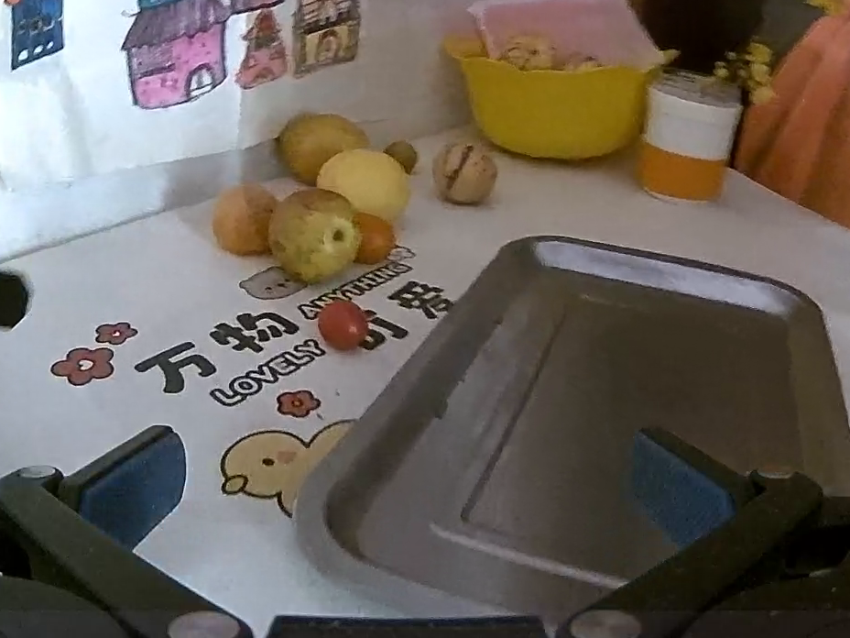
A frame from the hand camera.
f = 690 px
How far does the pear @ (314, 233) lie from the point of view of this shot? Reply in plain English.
From the viewpoint of this photo, the pear @ (314, 233) is 36.3cm away.
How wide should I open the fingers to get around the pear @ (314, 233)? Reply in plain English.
The pear @ (314, 233) is approximately 5.1cm in width.
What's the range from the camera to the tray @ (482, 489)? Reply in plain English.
In camera coordinates, the tray @ (482, 489) has a depth of 25.2cm.
